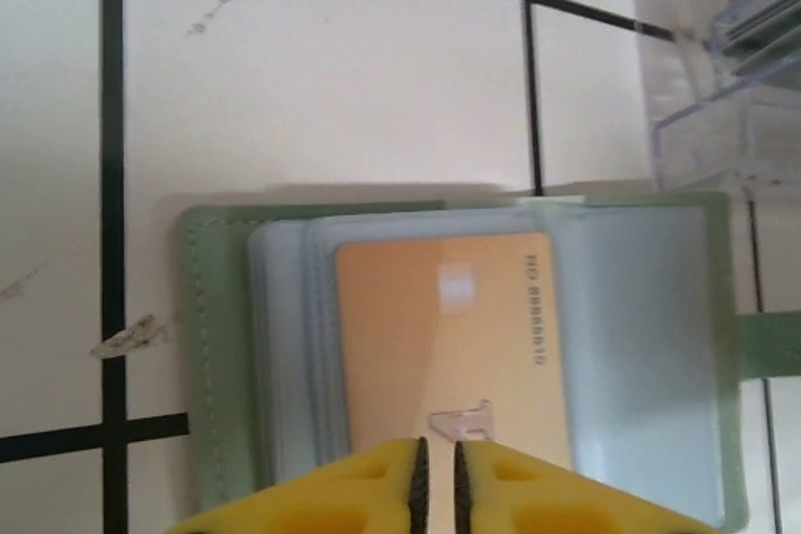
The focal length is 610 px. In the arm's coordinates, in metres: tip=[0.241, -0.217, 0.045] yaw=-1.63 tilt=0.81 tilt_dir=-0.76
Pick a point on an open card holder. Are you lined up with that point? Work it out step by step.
Open card holder: pixel (206, 335)
Where the gripper would land if lowered straight down: (360, 439)
Gap right in the picture ≈ -0.027 m
Gap up in the picture ≈ 0.020 m
Picture right, in the arm's axes = (cos(yaw), sin(yaw)) = (cos(-1.63), sin(-1.63)) = (-0.059, -0.998)
Picture up, in the arm's axes = (-sin(yaw), cos(yaw)) = (0.998, -0.059)
Move = gap right × picture right + gap up × picture up = -0.027 × (-0.059, -0.998) + 0.020 × (0.998, -0.059) = (0.022, 0.026) m
Goal = tip + move = (0.241, -0.217) + (0.022, 0.026) = (0.263, -0.191) m
Length of the move = √(0.022² + 0.026²) = 0.034 m
Lined up (within 0.02 m)? 0.034 ≥ 0.02, so no
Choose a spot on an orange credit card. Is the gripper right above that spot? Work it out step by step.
Orange credit card: pixel (442, 335)
Where the gripper would land if lowered straight down: (360, 439)
Gap right in the picture ≈ 0.018 m
Gap up in the picture ≈ 0.020 m
Picture right, in the arm's axes = (cos(yaw), sin(yaw)) = (cos(-1.63), sin(-1.63)) = (-0.059, -0.998)
Picture up, in the arm's axes = (-sin(yaw), cos(yaw)) = (0.998, -0.059)
Move = gap right × picture right + gap up × picture up = 0.018 × (-0.059, -0.998) + 0.020 × (0.998, -0.059) = (0.019, -0.019) m
Goal = tip + move = (0.241, -0.217) + (0.019, -0.019) = (0.260, -0.236) m
Length of the move = √(0.019² + (-0.019)²) = 0.027 m
Lined up (within 0.02 m)? 0.027 ≥ 0.02, so no
